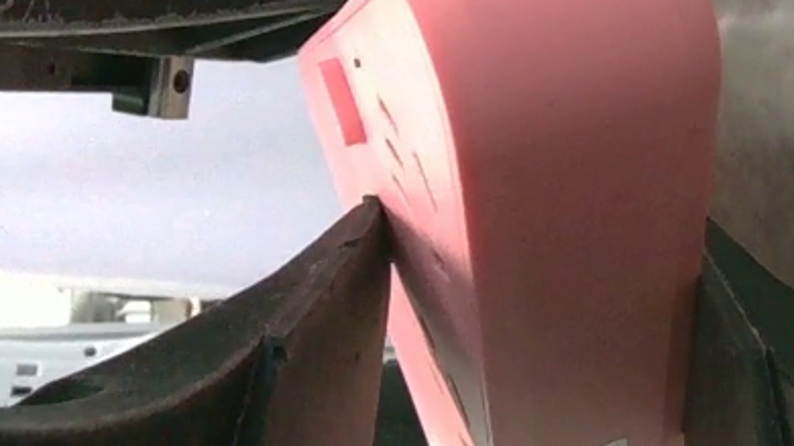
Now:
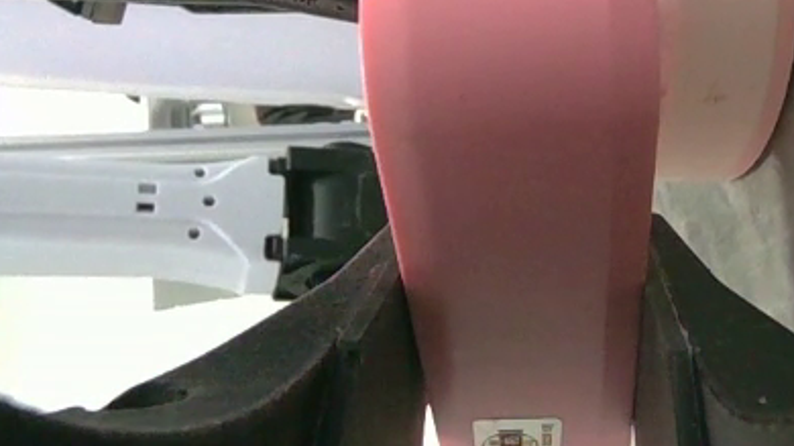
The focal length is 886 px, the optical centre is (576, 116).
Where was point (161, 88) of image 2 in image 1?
[85, 278]
